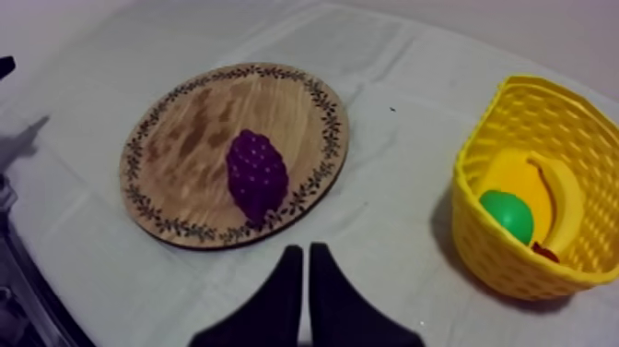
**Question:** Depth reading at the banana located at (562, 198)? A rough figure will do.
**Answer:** 34 centimeters

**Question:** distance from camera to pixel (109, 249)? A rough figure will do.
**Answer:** 36 centimeters

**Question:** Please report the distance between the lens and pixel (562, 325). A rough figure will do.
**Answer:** 27 centimeters

